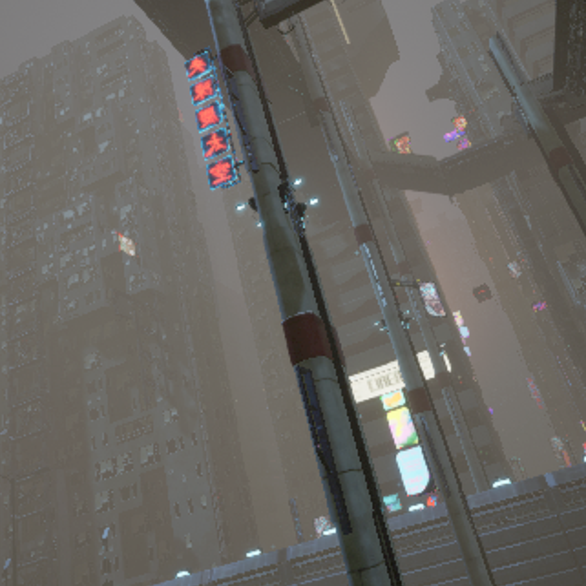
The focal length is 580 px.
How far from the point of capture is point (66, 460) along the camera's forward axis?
6817 centimetres

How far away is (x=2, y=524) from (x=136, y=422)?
18.3 metres

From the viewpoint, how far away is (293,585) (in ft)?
134

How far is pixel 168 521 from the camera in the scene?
6547cm

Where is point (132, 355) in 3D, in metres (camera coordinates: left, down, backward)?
(18.46, 6.62, -69.10)

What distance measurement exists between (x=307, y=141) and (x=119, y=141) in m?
40.2

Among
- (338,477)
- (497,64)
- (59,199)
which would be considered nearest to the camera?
(338,477)

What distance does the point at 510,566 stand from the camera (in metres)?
36.4

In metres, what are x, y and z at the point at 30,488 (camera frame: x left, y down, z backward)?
(28.01, 20.24, -66.13)

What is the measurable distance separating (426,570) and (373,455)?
52.3 ft

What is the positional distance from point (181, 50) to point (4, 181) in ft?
180

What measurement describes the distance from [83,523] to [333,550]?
34.2 meters

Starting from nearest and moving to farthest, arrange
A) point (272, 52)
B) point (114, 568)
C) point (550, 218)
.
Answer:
point (272, 52) < point (550, 218) < point (114, 568)

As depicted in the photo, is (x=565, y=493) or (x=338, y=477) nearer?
(x=338, y=477)

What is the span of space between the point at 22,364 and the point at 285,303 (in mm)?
63548

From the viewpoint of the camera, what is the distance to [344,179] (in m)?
32.4

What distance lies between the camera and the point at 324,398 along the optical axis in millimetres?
13525

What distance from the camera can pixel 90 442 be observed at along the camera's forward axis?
66.5 metres

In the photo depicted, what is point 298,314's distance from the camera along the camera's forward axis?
14.2 m

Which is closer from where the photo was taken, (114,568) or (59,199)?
(114,568)

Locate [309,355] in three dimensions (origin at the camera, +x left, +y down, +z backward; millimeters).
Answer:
(-388, 1345, -13866)

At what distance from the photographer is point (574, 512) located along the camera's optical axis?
35.7m

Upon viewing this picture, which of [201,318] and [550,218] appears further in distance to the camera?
[201,318]
